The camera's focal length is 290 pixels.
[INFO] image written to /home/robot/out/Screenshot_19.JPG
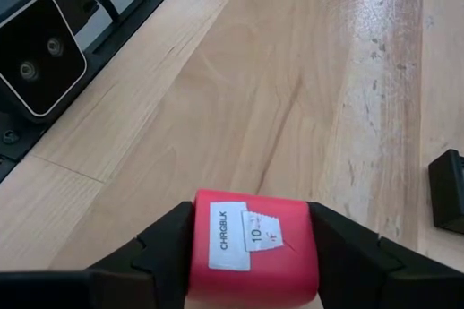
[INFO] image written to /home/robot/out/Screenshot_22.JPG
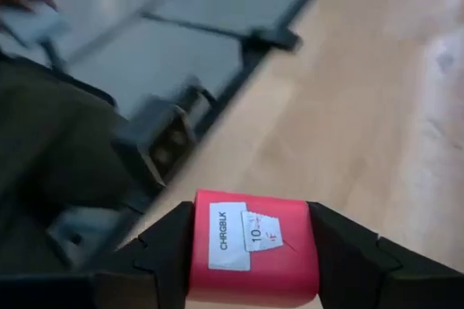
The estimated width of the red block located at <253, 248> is 4 cm.
